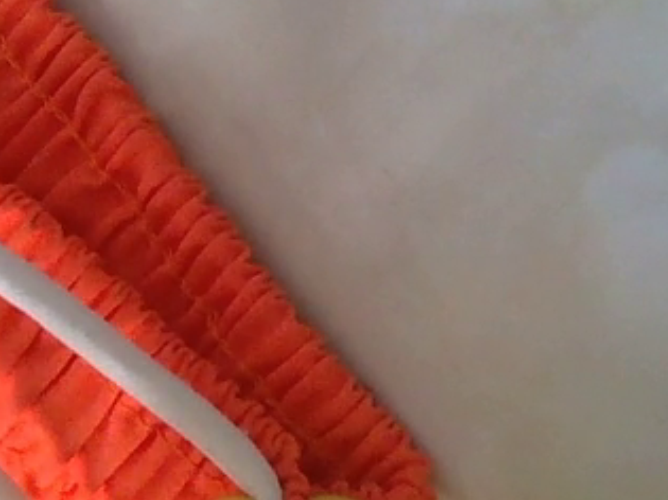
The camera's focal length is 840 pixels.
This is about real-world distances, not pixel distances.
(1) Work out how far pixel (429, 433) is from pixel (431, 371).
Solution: 0.8 cm
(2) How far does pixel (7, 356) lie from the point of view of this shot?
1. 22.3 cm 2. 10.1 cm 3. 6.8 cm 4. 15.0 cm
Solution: 2
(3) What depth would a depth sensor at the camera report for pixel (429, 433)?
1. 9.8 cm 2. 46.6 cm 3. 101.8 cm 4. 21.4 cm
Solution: 1
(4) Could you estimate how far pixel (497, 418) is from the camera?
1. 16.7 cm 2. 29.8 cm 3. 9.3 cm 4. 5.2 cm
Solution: 3
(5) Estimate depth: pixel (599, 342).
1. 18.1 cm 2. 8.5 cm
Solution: 2
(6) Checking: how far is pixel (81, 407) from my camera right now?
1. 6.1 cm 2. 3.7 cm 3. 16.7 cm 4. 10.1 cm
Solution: 4
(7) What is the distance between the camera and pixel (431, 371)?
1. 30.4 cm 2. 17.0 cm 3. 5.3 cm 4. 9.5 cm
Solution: 4
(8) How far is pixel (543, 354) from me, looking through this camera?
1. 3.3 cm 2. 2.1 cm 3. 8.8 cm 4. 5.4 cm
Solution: 3
